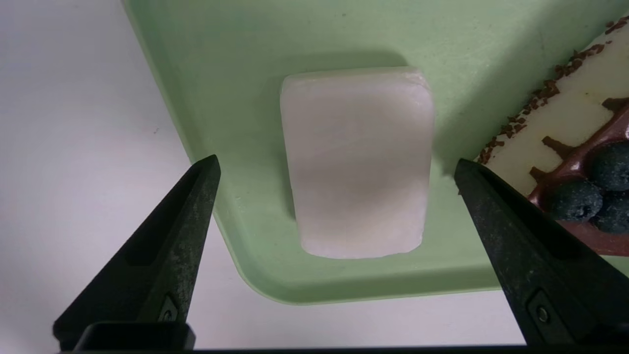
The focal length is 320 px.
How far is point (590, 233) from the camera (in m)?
0.114
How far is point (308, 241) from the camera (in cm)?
15.0
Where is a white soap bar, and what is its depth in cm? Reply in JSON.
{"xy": [357, 112], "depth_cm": 11.9}
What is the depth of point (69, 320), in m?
0.062
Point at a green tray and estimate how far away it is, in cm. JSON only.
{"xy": [485, 45], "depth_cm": 12.8}
